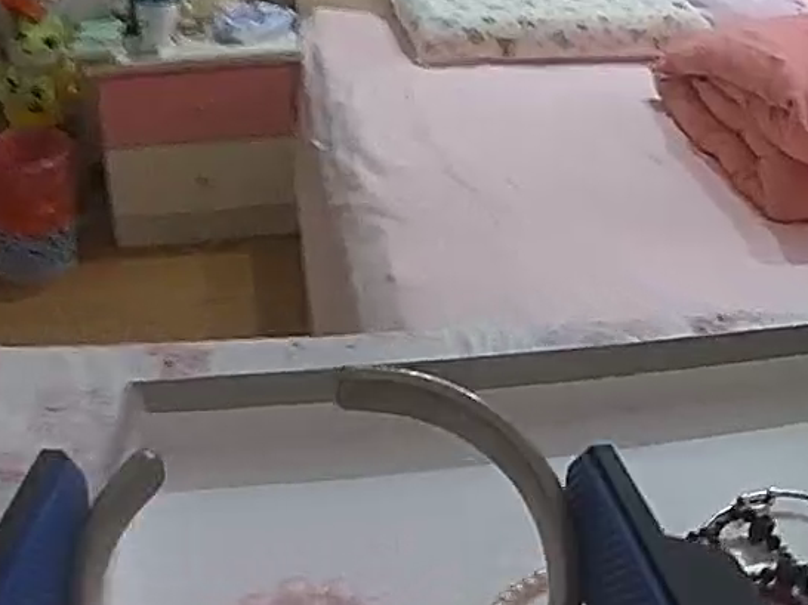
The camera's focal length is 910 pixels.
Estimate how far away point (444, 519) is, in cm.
30.9
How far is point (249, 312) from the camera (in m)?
1.837
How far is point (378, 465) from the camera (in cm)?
33.5
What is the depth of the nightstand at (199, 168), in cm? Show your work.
Real size ≈ 46.1 cm
Endpoints: (189, 41), (206, 241)
Size in the image = √((206 - 189)² + (241 - 41)²) = 201 px
Distance = focal length · real size / size in the image = 910 · 46.1 / 201 = 208.7 cm
